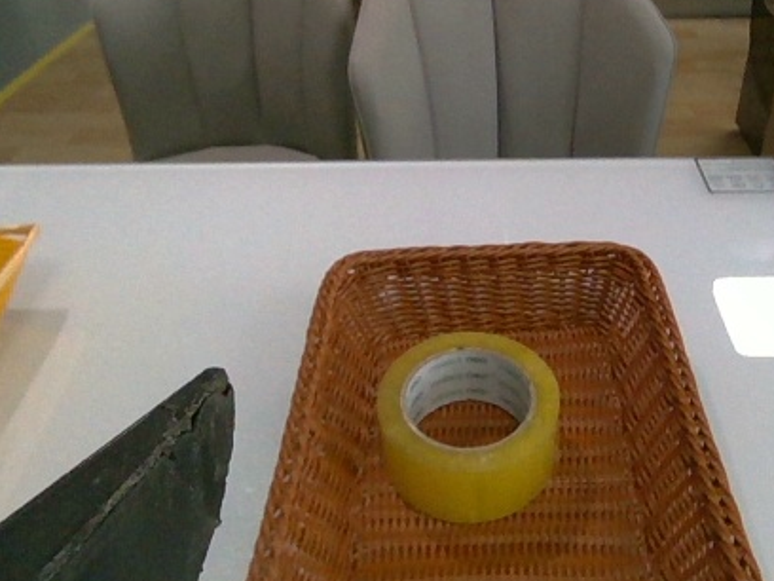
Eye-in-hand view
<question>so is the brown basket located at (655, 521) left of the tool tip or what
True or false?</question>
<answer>False</answer>
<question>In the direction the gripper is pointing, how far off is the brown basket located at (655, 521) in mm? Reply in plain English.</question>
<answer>The brown basket located at (655, 521) lies ahead of the gripper tips, along the gripper axis, by 215 mm.</answer>
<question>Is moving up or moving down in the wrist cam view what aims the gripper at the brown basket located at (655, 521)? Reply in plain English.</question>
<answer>For the fingers to point right at the brown basket located at (655, 521), the wrist-cam view says move down.</answer>
